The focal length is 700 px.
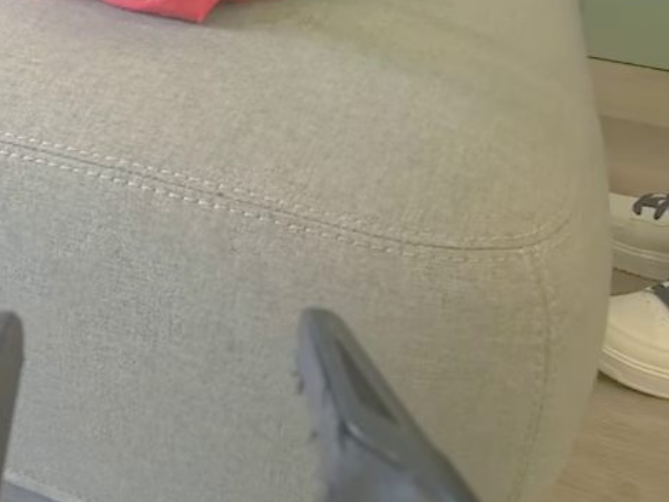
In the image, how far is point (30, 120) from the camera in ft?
1.00

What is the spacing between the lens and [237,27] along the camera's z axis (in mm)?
365

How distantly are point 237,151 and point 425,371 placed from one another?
0.395 feet

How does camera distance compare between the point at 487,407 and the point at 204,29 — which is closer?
the point at 487,407

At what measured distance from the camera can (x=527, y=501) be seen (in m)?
0.36

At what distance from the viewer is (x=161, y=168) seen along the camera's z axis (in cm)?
29.7

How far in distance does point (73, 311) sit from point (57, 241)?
0.04 metres

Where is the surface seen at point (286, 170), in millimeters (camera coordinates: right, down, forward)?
(-21, -34, 300)

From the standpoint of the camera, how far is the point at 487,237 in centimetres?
30.4

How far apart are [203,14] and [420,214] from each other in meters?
0.16

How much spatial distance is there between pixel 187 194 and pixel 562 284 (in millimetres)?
161

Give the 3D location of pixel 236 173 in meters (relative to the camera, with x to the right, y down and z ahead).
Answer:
(-0.042, -0.033, 0.298)

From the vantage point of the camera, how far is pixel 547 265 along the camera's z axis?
31.3 cm

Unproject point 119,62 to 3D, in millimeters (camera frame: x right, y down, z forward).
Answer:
(-105, -93, 331)

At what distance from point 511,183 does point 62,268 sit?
0.20 m

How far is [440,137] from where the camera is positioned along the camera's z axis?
32.5 cm

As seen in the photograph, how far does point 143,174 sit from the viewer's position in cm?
29.6

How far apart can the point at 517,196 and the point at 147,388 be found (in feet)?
0.61

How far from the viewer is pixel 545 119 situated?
0.37 m

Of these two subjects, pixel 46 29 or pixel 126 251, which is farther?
pixel 46 29

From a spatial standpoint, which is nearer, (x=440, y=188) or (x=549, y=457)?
(x=440, y=188)
